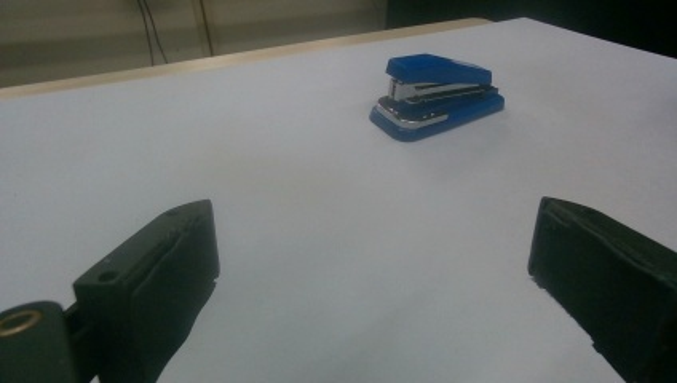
Question: Quick one: depth of the spot at x=307, y=179 (cm)?
Answer: Around 25.1 cm

Question: Which is more close to camera, the spot at x=197, y=40 or the spot at x=631, y=276?
Answer: The spot at x=631, y=276

Question: how far away is the spot at x=238, y=158 from the camera in this shot
Measure in cm.
Answer: Around 26.8 cm

Question: Find the distance between the spot at x=147, y=31 and the camera. Measure in cm.
Answer: Around 124.5 cm

